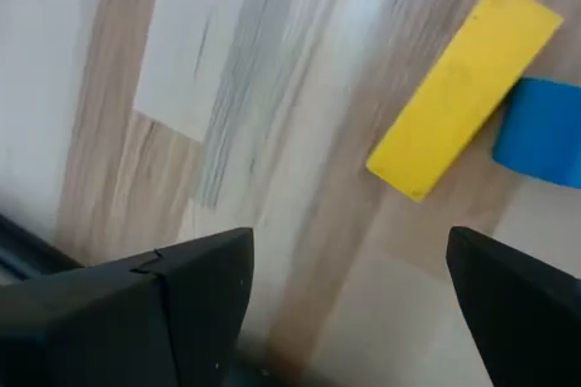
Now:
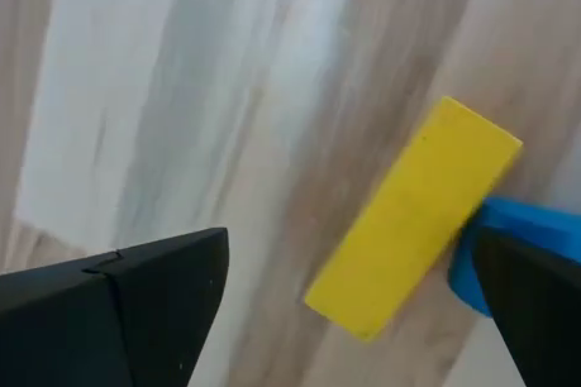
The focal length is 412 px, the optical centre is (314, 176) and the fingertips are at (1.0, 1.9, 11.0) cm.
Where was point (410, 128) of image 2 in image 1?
[465, 17]
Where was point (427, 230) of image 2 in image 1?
[472, 99]
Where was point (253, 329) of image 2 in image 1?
[321, 198]
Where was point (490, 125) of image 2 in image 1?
[535, 5]
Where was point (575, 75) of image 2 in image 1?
out of view
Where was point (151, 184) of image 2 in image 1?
[243, 74]
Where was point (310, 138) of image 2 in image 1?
[378, 30]
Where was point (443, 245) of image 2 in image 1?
[483, 119]
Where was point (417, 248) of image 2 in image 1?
[460, 121]
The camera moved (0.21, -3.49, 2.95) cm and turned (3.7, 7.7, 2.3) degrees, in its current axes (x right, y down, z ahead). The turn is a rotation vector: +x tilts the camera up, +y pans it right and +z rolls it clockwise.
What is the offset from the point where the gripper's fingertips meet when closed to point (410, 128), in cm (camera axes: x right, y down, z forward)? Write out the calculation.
In image 1: (465, 17)
Lens distortion: small
With the camera's turn undone = (465, 17) rotated by (-3.7, -7.7, -2.3) degrees = (397, 48)
Shift in y = 48 - 128 = -80 px
Pixels from centre = 48 - 176 = -128 px
Depth = (focal length · move down - pixels from centre · move ahead) / shift = (412 · (-3.49) - (-128) · 2.95) / (-80) = (-1437.88 - (-377.6)) / (-80) = -1060.28 / (-80) = 13.3 cm
Right of the camera = (x - centre x) · depth / focal length = (410 - 314) · 13.3 / 412 = 3.1 cm
Down from the camera = (y - centre y) · depth / focal length = (128 - 176) · 13.3 / 412 = -1.5 cm
Offset = (right, down, depth) - fingertips = (3.1, -1.5, 13.3) - (1.0, 1.9, 11.0) = (2.1, -3.4, 2.3) cm
Is that point where the fingertips would close? no
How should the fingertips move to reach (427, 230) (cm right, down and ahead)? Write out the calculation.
In image 1: (472, 99)
Lens distortion: small
With the camera's turn undone = (472, 99) rotated by (-3.7, -7.7, -2.3) degrees = (408, 124)
Shift in y = 124 - 230 = -106 px
Pixels from centre = 124 - 176 = -52 px
Depth = (focal length · move down - pixels from centre · move ahead) / shift = (412 · (-3.49) - (-52) · 2.95) / (-106) = (-1437.88 - (-153.4)) / (-106) = -1284.48 / (-106) = 12.1 cm
Right of the camera = (x - centre x) · depth / focal length = (427 - 314) · 12.1 / 412 = 3.3 cm
Down from the camera = (y - centre y) · depth / focal length = (230 - 176) · 12.1 / 412 = 1.6 cm
Offset = (right, down, depth) - fingertips = (3.3, 1.6, 12.1) - (1.0, 1.9, 11.0) = (2.3, -0.3, 1.1) cm
Is that point where the fingertips would close? maybe
